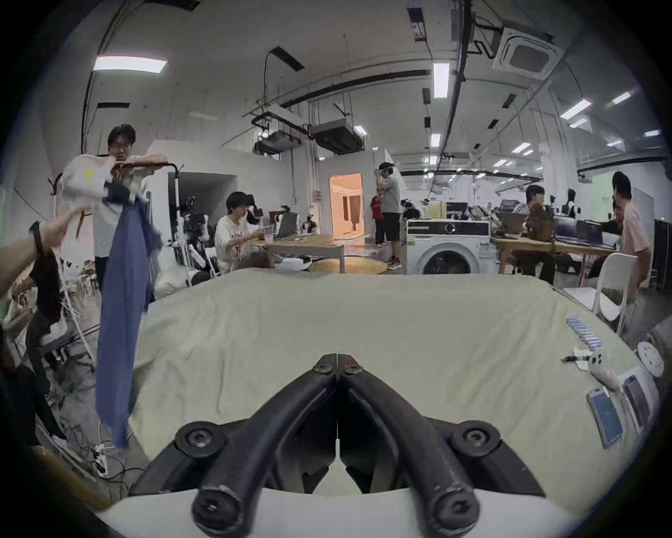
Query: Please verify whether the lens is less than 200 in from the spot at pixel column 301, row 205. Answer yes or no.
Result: no
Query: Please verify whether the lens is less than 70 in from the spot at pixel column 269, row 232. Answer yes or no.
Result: yes
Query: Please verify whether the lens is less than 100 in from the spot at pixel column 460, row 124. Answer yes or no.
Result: no
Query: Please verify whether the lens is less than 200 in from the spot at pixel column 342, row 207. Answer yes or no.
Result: no
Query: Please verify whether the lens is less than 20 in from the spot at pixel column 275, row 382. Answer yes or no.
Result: yes
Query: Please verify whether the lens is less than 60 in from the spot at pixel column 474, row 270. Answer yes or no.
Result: yes
